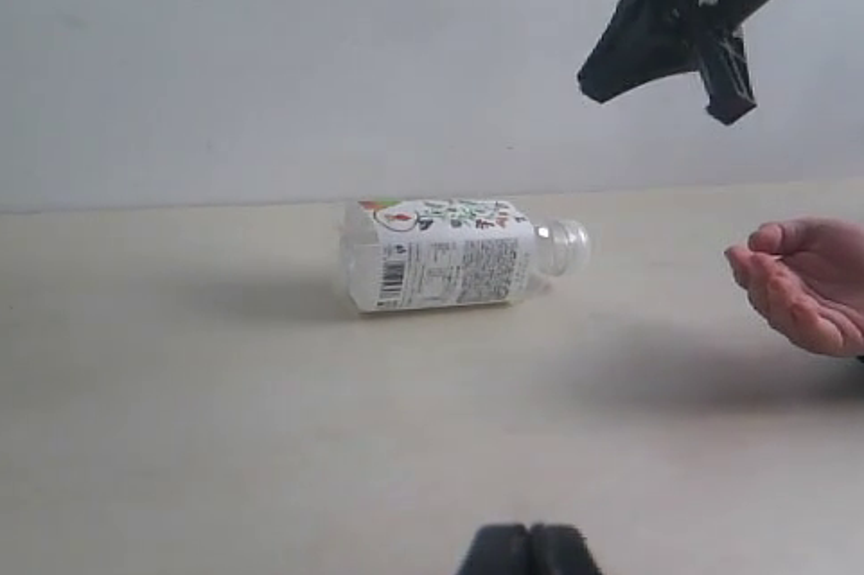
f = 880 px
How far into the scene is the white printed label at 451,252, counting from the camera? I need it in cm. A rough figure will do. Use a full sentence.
Seen from the camera, the white printed label at 451,252 lies at a depth of 56 centimeters.
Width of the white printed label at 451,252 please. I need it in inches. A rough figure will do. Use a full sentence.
The true width of the white printed label at 451,252 is 3 inches.
